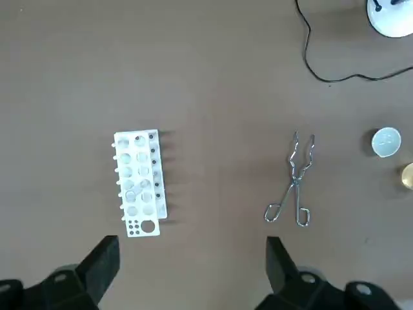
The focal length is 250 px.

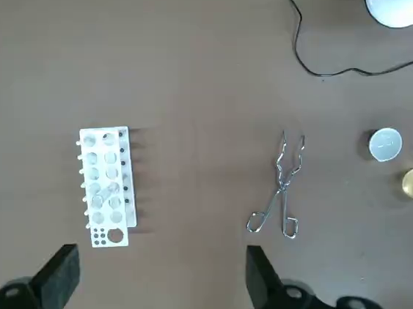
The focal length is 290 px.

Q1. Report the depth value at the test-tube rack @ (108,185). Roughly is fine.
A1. The depth is 0.52 m.

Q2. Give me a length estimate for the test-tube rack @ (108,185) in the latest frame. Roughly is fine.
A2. Estimated 0.22 m.

